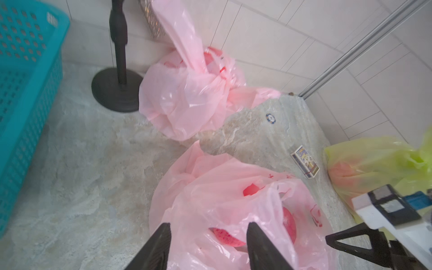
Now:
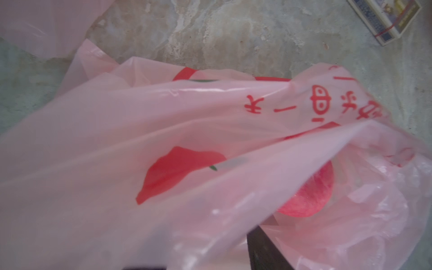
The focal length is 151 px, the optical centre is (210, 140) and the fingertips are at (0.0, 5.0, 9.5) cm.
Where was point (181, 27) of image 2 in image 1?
[225, 144]
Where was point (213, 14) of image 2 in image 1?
[239, 143]
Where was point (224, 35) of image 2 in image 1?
[242, 153]
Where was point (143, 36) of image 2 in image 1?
[209, 143]
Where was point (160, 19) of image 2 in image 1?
[217, 139]
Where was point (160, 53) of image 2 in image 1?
[215, 151]
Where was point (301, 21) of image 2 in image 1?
[274, 158]
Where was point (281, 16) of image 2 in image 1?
[265, 153]
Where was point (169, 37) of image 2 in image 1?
[220, 147]
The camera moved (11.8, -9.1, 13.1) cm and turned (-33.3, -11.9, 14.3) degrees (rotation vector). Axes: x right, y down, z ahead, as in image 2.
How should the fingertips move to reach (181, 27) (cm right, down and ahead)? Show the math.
Match in image 1: (225, 144)
Lens distortion: small
With the camera's turn undone = (225, 144) rotated by (33.3, 11.9, -14.3) degrees = (252, 35)
Parallax in x = 252 − 181 = 71 px
Pixels from centre = 252 − 210 = 42 px
Depth = (focal length × move right − pixels from centre × move ahead) ÷ parallax = (151 × 11.8 − 42 × 13.1) ÷ 71 = (1781.8 − 550.2) ÷ 71 = 1231.6 ÷ 71 = 17.3 cm
Right of the camera ≈ -3.3 cm
Down from the camera ≈ -12.2 cm
From the fingertips = (right, down, depth) − fingertips = (-3.3, -12.2, 17.3) − (0.0, 5.0, 9.5) = (-3.3, -17.2, 7.8) cm
Would closing now pinch that exact spot? no
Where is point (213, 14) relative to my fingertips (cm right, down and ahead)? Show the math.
Match in image 1: (239, 143)
Lens distortion: small
With the camera's turn undone = (239, 143) rotated by (33.3, 11.9, -14.3) degrees = (270, 27)
Parallax in x = 270 − 213 = 57 px
Pixels from centre = 270 − 210 = 60 px
Depth = (focal length × move right − pixels from centre × move ahead) ÷ parallax = (151 × 11.8 − 60 × 13.1) ÷ 57 = (1781.8 − 786) ÷ 57 = 995.8 ÷ 57 = 17.5 cm
Right of the camera ≈ 0.4 cm
Down from the camera ≈ -13.8 cm
From the fingertips = (right, down, depth) − fingertips = (0.4, -13.8, 17.5) − (0.0, 5.0, 9.5) = (0.4, -18.8, 8.0) cm
Would closing now pinch that exact spot? no
